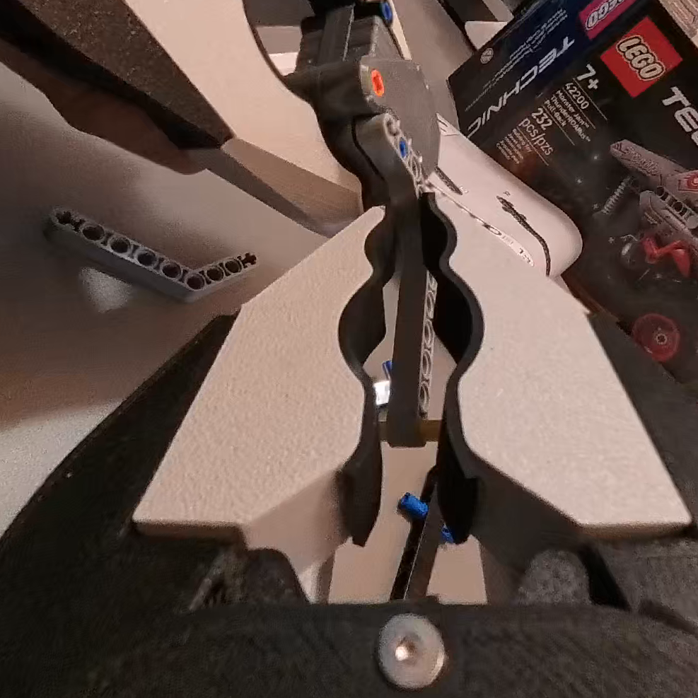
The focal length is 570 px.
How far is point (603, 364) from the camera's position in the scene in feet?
0.270

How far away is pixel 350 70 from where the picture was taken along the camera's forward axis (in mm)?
122

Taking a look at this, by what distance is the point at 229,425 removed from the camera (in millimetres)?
80

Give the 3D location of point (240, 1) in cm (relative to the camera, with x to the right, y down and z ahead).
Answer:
(-2.1, -7.0, 10.5)

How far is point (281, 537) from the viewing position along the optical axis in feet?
0.237

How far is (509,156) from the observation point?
1.072 feet

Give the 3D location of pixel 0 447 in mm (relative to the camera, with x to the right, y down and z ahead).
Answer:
(-79, 20, 148)

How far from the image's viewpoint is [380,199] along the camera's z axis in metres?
0.149

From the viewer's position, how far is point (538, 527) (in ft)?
0.224

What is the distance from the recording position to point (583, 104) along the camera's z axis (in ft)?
0.945

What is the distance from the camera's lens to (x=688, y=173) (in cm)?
27.9
